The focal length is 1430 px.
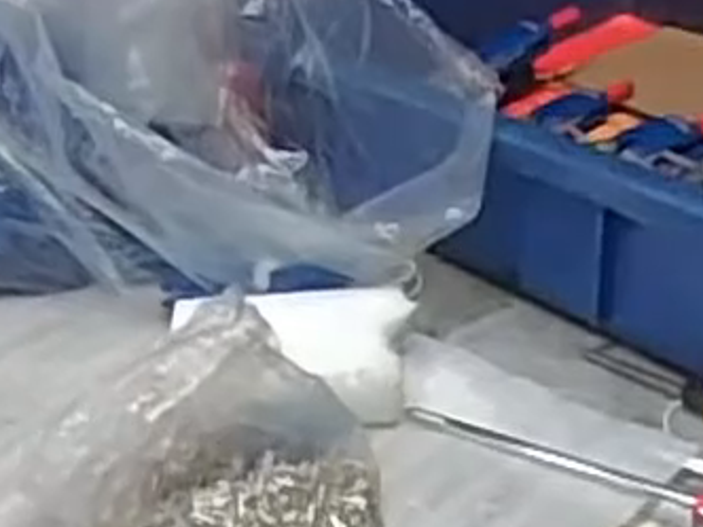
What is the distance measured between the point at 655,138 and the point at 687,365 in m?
0.170

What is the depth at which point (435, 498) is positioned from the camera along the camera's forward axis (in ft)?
1.464

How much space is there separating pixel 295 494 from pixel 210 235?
0.118 meters

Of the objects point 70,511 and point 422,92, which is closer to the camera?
point 70,511

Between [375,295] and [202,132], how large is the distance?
12.8 cm

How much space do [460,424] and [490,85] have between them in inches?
4.88

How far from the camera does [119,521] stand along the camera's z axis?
1.396ft

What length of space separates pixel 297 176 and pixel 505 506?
0.211 meters

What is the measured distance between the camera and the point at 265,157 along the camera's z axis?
1.994 ft

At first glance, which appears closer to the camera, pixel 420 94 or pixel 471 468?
pixel 471 468

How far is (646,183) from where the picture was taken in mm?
478

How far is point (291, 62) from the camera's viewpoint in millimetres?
583

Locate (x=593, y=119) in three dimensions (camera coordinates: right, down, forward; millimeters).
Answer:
(112, -67, 680)

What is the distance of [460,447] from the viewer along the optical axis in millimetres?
466

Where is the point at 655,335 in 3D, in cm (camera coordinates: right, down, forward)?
(10.6, 2.6, 51.1)

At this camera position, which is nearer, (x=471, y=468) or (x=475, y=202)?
(x=471, y=468)

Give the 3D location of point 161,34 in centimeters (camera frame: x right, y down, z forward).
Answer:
(-7.4, -8.9, 55.7)

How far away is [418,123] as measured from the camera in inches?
21.20

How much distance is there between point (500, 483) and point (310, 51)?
20.9 cm

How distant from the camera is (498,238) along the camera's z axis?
552mm

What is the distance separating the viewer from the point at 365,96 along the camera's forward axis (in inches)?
22.16
